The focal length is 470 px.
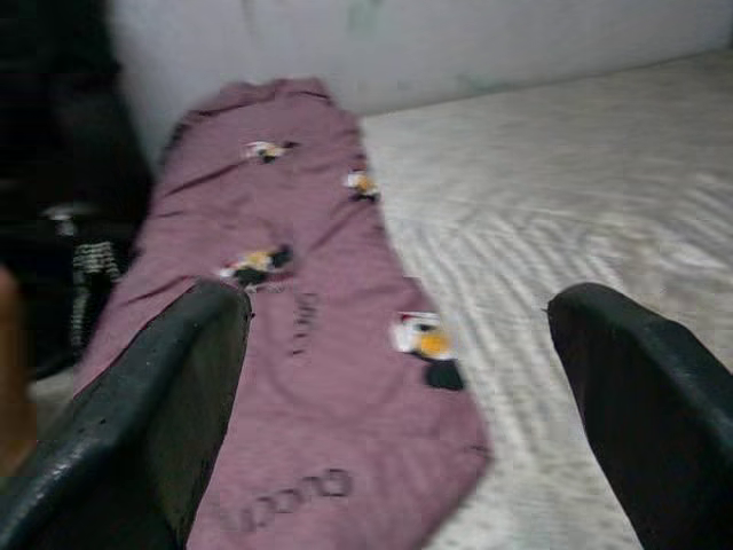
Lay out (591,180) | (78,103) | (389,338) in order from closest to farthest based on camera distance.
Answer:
(389,338) < (591,180) < (78,103)

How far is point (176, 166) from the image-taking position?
108.7 centimetres

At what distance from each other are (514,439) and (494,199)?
1.650ft

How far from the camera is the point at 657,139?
0.98 metres

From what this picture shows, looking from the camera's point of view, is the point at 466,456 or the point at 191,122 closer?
the point at 466,456

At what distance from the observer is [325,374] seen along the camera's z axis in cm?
53.8

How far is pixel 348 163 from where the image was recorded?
1.00 metres

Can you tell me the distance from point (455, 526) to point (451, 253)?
421 mm

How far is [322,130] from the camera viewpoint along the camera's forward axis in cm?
115.7

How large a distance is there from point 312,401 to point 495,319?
10.19 inches

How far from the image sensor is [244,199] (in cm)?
93.3

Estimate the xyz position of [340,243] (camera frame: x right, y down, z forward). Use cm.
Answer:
(-4.2, -4.3, 75.8)

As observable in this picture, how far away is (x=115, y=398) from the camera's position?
6.1 centimetres

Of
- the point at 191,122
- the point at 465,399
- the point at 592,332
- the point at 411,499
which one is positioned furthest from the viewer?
the point at 191,122

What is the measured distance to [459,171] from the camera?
977 millimetres

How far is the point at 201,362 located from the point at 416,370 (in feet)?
1.53

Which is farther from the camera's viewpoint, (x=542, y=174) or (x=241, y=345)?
(x=542, y=174)

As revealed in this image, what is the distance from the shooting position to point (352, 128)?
1166 mm

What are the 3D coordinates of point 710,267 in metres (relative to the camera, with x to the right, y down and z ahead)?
(0.464, -0.004, 0.631)

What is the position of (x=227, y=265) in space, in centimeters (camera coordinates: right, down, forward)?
(-22.4, -0.8, 75.5)

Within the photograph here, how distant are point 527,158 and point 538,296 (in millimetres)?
459

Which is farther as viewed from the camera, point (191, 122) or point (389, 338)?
point (191, 122)

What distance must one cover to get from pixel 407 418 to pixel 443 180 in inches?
23.44
